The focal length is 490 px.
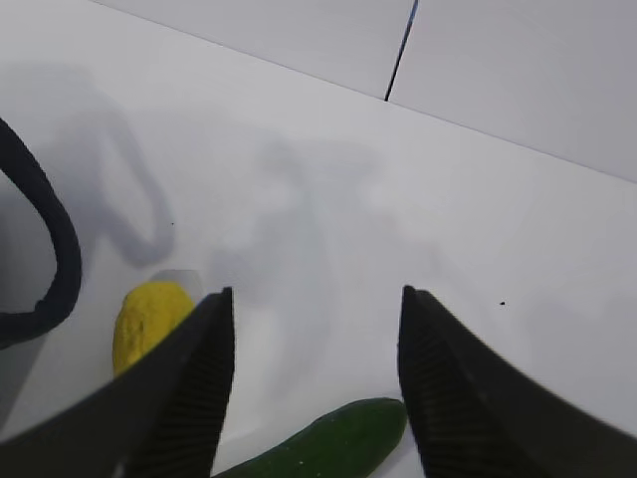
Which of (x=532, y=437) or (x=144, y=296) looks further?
(x=144, y=296)

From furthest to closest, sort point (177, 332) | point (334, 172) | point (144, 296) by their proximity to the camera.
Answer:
point (334, 172)
point (144, 296)
point (177, 332)

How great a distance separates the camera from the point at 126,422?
68 mm

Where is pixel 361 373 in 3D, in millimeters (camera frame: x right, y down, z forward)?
(26, 96, 306)

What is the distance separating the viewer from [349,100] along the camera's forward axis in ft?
1.522

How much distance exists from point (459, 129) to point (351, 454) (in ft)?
1.024

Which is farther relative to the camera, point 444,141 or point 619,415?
point 444,141

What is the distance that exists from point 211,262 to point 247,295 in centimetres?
3.7

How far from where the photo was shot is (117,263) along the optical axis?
334 millimetres

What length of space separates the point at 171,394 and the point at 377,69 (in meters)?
0.415

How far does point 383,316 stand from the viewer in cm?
33.1

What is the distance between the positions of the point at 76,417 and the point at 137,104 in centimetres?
40.5

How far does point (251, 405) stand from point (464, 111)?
0.313 m

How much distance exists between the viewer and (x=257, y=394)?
0.291 meters

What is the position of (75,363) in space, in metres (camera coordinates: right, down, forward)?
(-0.145, 0.084, 0.290)

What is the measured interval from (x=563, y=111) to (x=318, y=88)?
0.216 metres

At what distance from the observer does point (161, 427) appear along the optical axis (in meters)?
0.068

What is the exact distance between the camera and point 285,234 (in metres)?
0.363

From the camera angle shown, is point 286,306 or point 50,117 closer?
point 286,306

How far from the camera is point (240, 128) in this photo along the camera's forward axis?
0.426 metres

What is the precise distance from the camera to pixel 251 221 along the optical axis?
368 millimetres

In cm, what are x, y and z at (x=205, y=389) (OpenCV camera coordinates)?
(-2.2, 3.2, 9.3)

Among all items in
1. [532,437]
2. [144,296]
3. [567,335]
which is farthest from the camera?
[567,335]
